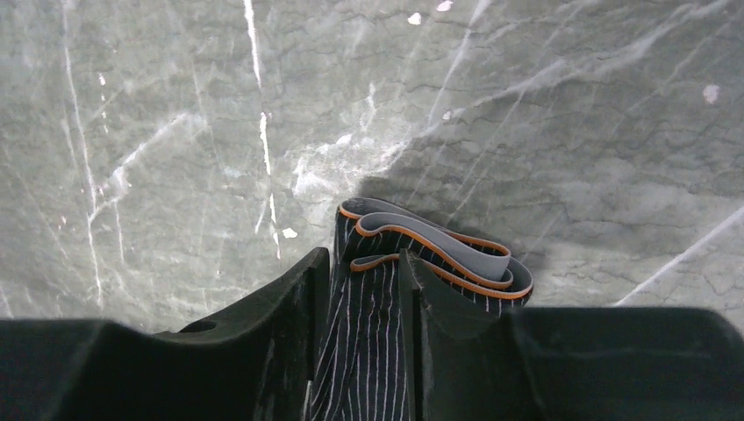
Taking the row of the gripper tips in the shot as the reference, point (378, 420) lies below it.
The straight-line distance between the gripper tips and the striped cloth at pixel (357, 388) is 7.7 centimeters.
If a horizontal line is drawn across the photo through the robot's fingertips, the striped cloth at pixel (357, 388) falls below it.
